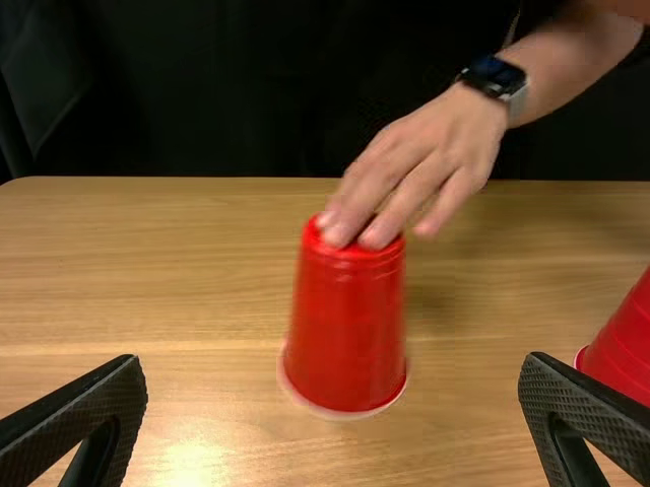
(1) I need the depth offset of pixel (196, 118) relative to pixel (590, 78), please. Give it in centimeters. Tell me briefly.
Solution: The additional distance from the camera to pixel (196, 118), beyond pixel (590, 78), is 26.3 cm.
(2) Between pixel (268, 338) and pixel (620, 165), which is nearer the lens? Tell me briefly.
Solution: Of pixel (268, 338) and pixel (620, 165), the one nearer the lens is pixel (268, 338).
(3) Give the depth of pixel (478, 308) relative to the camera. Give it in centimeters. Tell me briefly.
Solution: In this image, the depth of pixel (478, 308) is roughly 35.6 cm.
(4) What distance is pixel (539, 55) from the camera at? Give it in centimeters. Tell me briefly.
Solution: From where the picture was taken, pixel (539, 55) is about 35.0 cm away.
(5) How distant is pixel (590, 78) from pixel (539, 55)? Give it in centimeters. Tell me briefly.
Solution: Taking depth into account, pixel (539, 55) and pixel (590, 78) are 6.3 cm apart.
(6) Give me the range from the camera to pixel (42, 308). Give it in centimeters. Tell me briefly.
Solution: In camera coordinates, pixel (42, 308) has a depth of 33.3 cm.
